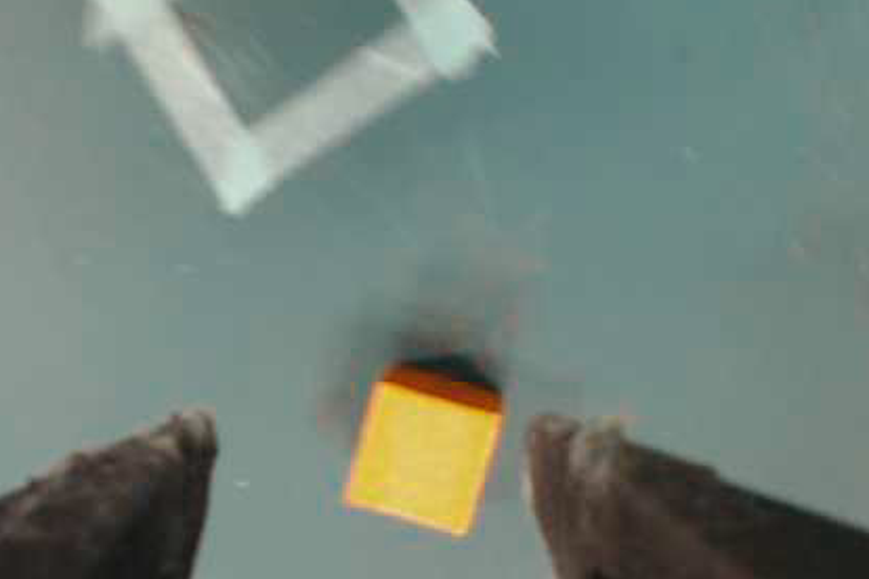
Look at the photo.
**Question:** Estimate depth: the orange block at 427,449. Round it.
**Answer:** Looks like 28 cm.

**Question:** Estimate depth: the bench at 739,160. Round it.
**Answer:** Looks like 28 cm.

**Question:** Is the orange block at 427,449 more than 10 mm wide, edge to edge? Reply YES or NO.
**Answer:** YES

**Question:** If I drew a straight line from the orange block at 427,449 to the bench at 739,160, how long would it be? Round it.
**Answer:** 9 cm or so.

